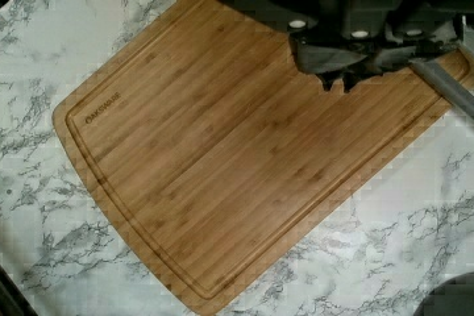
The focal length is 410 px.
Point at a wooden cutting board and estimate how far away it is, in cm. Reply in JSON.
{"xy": [245, 152], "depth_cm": 44.1}
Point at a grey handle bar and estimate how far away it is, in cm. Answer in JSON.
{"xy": [473, 109], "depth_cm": 40.5}
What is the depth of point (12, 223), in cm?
46.9
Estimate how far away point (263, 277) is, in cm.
43.1
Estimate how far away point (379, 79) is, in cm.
43.3
